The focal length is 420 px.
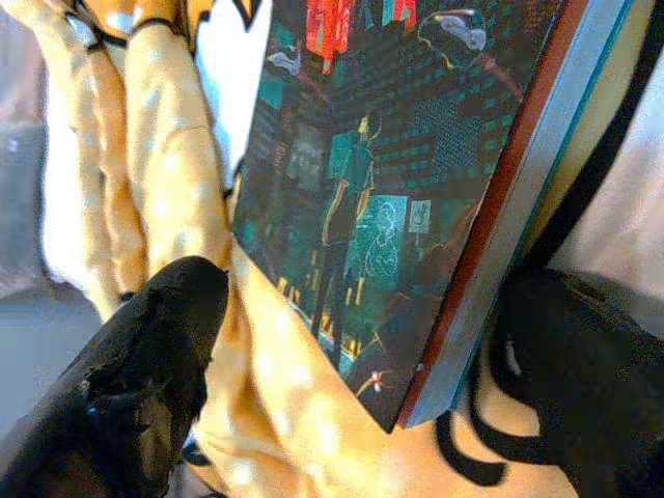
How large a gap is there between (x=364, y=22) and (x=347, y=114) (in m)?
0.026

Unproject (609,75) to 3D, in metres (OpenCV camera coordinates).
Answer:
(0.053, -0.032, 0.079)

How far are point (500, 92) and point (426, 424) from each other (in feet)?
0.300

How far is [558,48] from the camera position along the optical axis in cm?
7.5

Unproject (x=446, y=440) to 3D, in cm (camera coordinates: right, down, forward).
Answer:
(3.1, 5.4, 11.5)

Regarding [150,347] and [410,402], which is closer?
[150,347]

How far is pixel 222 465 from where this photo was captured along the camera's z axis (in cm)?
17.3

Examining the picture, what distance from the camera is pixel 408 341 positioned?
102 millimetres

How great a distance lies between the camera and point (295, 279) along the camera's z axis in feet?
0.504

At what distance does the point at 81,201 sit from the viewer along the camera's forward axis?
0.241 metres

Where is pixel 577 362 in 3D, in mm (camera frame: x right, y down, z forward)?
(41, 20, 71)

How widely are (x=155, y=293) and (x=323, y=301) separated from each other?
66 mm

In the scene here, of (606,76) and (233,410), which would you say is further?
(233,410)

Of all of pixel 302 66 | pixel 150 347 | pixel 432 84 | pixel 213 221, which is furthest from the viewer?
pixel 213 221

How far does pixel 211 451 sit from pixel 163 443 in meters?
0.125

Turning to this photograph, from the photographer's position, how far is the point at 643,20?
75 mm

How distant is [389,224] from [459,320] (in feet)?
0.098

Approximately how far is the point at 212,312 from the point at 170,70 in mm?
199

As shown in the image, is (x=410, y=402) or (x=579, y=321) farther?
(x=410, y=402)

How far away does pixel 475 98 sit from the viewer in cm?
8.6

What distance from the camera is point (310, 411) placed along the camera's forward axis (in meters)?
0.152

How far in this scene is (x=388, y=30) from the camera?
112 millimetres

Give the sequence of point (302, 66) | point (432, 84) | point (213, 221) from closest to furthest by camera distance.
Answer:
point (432, 84)
point (302, 66)
point (213, 221)
